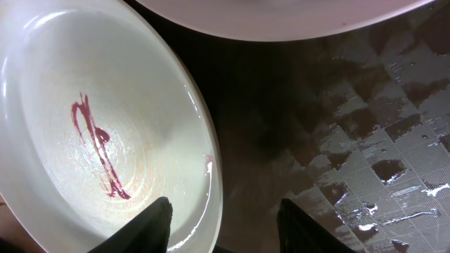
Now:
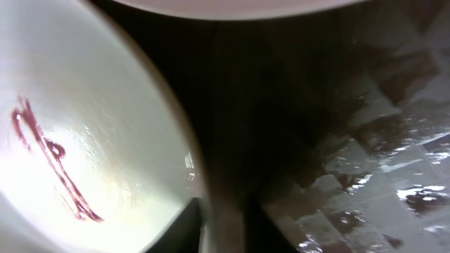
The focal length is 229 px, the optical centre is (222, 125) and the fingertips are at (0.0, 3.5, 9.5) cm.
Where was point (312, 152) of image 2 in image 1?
[310, 137]
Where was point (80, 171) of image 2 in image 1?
[119, 155]
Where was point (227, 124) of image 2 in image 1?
[246, 116]
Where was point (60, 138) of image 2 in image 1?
[108, 128]
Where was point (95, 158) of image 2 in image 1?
[133, 144]
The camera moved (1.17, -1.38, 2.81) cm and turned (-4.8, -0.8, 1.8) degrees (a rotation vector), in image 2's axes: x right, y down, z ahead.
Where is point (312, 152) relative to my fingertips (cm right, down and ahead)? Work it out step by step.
Same point in image 1: (310, 137)
Lens distortion: small
Corrected for the turn = (310, 137) rotated by (4.8, 0.8, -1.8) degrees = (314, 115)
Shift in y = 115 - 152 = -37 px
Pixels from centre = 115 - 125 = -10 px
Depth = (focal length × move down - pixels from centre × move ahead) / shift = (229 × (-1.38) - (-10) × 2.81) / (-37) = (-316.02 - (-28.1)) / (-37) = -287.92 / (-37) = 7.8 cm
Right of the camera = (x - centre x) × depth / focal length = (312 - 222) × 7.8 / 229 = 3.1 cm
Down from the camera = (y - centre y) × depth / focal length = (152 - 125) × 7.8 / 229 = 0.9 cm
Offset = (right, down, depth) - fingertips = (3.1, 0.9, 7.8) - (0.0, 3.5, 9.5) = (3.1, -2.6, -1.7) cm
Between the fingers? no
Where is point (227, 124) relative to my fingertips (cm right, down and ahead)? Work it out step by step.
Same point in image 1: (246, 116)
Lens distortion: small
Corrected for the turn = (246, 116) rotated by (4.8, 0.8, -1.8) degrees = (249, 96)
Shift in y = 96 - 124 = -28 px
Pixels from centre = 96 - 125 = -29 px
Depth = (focal length × move down - pixels from centre × move ahead) / shift = (229 × (-1.38) - (-29) × 2.81) / (-28) = (-316.02 - (-81.49)) / (-28) = -234.53 / (-28) = 8.4 cm
Right of the camera = (x - centre x) × depth / focal length = (227 - 222) × 8.4 / 229 = 0.2 cm
Down from the camera = (y - centre y) × depth / focal length = (124 - 125) × 8.4 / 229 = 0.0 cm
Offset = (right, down, depth) - fingertips = (0.2, 0.0, 8.4) - (0.0, 3.5, 9.5) = (0.2, -3.5, -1.1) cm
Between the fingers? no
